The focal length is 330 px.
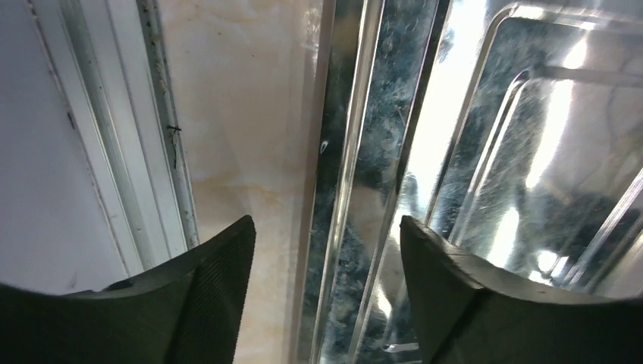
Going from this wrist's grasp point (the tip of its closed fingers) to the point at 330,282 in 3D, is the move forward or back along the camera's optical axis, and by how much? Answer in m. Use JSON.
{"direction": "forward", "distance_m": 0.037}

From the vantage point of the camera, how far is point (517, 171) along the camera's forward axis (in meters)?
0.159

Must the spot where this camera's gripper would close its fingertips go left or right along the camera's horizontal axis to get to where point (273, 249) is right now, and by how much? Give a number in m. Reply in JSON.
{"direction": "left", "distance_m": 0.027}

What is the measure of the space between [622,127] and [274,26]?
0.173 meters

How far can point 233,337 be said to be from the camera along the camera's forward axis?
113mm

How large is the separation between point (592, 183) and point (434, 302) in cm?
13.6

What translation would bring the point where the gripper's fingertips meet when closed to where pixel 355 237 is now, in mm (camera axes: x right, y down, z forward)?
(14, 9, 17)

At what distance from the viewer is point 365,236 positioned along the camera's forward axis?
0.166m

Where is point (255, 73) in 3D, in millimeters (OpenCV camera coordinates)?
(-26, -40, 122)

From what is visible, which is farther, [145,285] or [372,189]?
[372,189]

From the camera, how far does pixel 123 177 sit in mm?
135

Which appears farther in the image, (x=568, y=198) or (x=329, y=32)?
(x=568, y=198)

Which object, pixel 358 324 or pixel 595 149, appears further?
pixel 358 324

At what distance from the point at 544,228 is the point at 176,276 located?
0.192 meters

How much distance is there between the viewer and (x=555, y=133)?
15.1cm

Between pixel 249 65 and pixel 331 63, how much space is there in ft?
0.101

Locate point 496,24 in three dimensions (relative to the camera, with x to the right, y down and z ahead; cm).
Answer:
(6.6, -6.1, 12.6)

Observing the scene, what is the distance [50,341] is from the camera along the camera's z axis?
4.2cm

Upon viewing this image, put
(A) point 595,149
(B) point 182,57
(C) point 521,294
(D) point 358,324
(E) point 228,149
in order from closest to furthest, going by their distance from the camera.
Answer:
(C) point 521,294
(B) point 182,57
(E) point 228,149
(A) point 595,149
(D) point 358,324

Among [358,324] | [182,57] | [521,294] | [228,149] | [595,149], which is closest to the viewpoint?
[521,294]

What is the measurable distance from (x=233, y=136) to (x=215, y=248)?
5.0 centimetres

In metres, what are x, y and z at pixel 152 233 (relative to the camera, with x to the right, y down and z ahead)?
(-0.081, 0.024, 0.151)

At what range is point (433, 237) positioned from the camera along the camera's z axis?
0.115 m

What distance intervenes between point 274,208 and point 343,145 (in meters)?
0.044

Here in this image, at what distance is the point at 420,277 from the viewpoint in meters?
0.114

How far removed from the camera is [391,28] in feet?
0.396

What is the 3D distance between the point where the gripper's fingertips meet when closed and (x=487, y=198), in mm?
83
